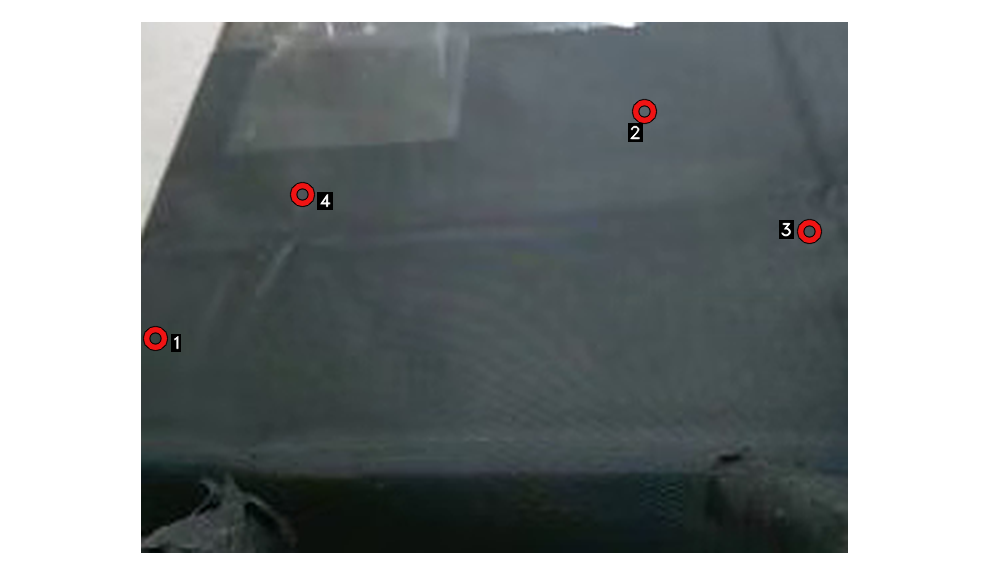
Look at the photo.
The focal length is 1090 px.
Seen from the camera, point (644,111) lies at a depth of 0.26 metres.
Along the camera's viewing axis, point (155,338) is 0.22 metres out.
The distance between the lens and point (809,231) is 0.22 metres.
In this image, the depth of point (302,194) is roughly 0.25 metres.
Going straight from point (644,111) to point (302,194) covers 0.08 metres.
